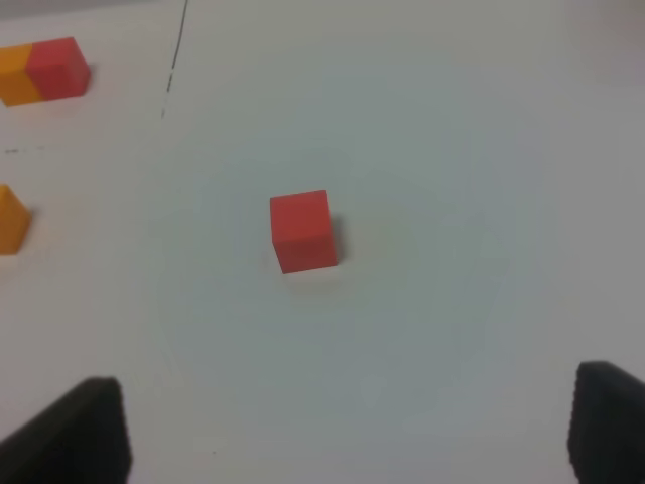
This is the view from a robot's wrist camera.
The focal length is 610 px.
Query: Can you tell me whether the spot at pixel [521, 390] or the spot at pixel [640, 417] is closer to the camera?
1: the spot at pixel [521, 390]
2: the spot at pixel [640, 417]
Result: 2
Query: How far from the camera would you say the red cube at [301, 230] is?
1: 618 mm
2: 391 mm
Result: 2
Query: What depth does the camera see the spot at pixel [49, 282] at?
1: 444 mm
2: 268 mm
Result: 1
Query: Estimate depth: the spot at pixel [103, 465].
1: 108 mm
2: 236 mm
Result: 1
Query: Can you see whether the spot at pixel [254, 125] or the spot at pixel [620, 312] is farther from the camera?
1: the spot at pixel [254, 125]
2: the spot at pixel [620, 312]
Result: 1
